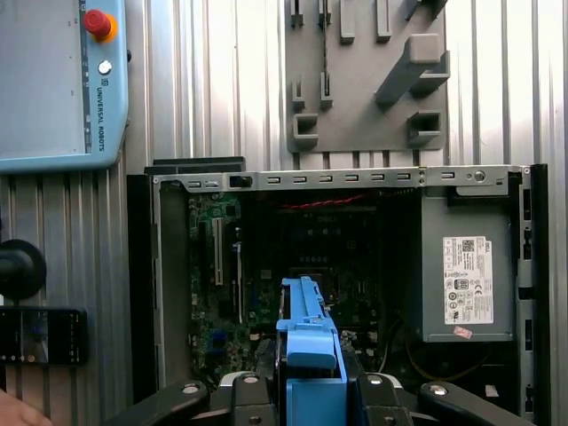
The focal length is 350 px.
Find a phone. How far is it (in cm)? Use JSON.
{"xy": [38, 336], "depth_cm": 47.3}
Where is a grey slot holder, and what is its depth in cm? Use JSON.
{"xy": [432, 79], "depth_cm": 42.1}
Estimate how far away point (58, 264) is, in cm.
48.2
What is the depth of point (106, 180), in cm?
47.7
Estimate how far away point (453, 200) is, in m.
0.302
